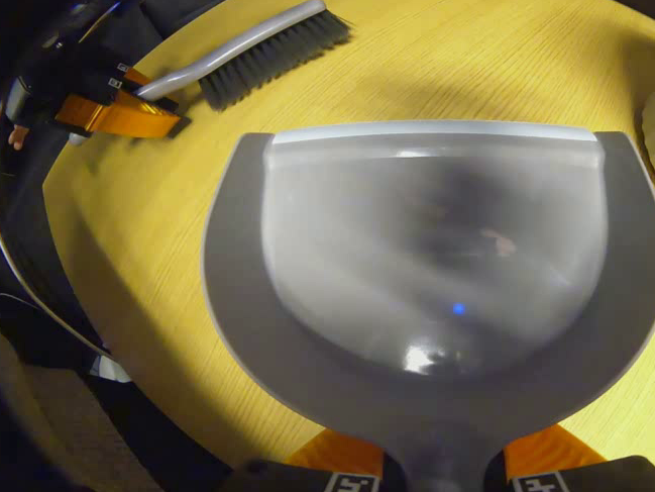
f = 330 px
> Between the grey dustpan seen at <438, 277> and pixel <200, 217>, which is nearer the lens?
the grey dustpan seen at <438, 277>
